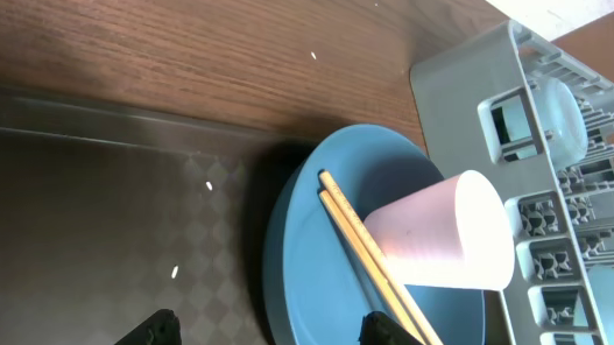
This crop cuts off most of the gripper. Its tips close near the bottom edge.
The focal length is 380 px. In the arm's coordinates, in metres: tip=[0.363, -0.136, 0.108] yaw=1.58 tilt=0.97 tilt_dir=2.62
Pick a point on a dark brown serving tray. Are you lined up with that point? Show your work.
Dark brown serving tray: pixel (58, 204)
Where the gripper would land if lowered vertically: (124, 328)
Error right in the picture ≈ -0.039 m
Error up in the picture ≈ 0.054 m
Picture right, in the arm's axes = (cos(yaw), sin(yaw)) = (cos(1.58), sin(1.58)) = (-0.009, 1.000)
Picture up, in the arm's axes = (-sin(yaw), cos(yaw)) = (-1.000, -0.009)
Move = error right * picture right + error up * picture up = -0.039 * (-0.009, 1.000) + 0.054 * (-1.000, -0.009) = (-0.054, -0.039) m
Goal = tip + move = (0.363, -0.136) + (-0.054, -0.039) = (0.309, -0.175) m
Distance to move = sqrt((-0.054)^2 + (-0.039)^2) = 0.067 m
Lined up (within 0.02 m)? 0.067 >= 0.02, so no
